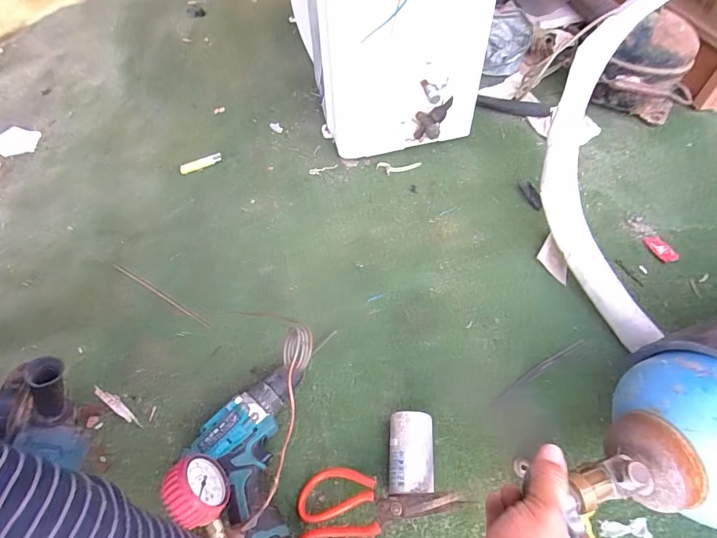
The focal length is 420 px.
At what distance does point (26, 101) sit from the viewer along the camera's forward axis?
1050 millimetres

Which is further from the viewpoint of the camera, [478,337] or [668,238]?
[668,238]

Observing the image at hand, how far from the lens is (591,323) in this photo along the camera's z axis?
603mm

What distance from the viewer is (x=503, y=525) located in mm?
292

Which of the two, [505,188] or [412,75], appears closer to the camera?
[412,75]

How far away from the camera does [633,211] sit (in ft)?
2.465

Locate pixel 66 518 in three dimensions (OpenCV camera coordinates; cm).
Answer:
(-12.2, 10.5, 17.5)

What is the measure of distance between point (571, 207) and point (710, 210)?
1.077ft

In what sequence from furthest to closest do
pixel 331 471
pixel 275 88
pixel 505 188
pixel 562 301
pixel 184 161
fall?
pixel 275 88 → pixel 184 161 → pixel 505 188 → pixel 562 301 → pixel 331 471

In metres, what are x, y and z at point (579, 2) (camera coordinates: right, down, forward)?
(0.551, -0.665, 1.041)

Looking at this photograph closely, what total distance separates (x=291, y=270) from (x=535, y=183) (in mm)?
476

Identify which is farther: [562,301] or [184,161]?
[184,161]

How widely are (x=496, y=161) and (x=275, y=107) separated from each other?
501 mm

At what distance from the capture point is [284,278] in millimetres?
661

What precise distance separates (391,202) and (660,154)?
0.552 metres

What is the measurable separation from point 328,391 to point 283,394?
63mm

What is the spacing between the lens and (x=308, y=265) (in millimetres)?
672

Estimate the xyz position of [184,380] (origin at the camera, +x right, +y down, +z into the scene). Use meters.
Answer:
(-0.246, 0.158, 0.591)

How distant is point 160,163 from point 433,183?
0.568 metres

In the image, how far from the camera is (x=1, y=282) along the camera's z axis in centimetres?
70.5

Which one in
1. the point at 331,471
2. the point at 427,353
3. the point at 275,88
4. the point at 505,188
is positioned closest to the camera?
the point at 331,471

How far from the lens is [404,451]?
1.541ft

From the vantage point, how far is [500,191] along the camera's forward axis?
2.559 ft
